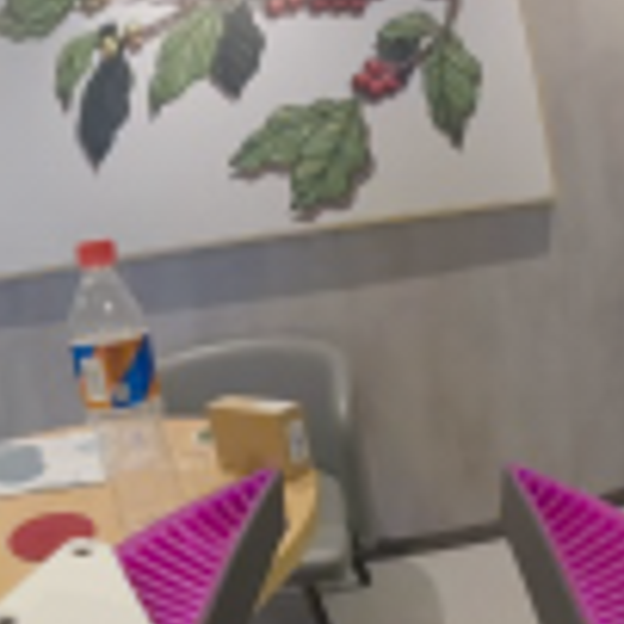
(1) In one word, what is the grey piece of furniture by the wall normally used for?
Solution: Sitting
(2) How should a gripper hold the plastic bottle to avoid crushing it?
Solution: Gently, around its body
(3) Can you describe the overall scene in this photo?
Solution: A round-edged wooden table holds a clear plastic bottle, a small brown box and a few flat items, with a grey chair behind it. A large picture of leaves and red berries hangs on the grey wall. The magenta ridged fingers of a gripper reach in from the bottom.
(4) Depth check: which is nearer the camera, the leaf mural @ (244, 33) or the bottle @ (108, 336)?
Solution: the bottle
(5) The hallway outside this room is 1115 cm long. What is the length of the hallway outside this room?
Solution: The hallway is 1115 cm long.
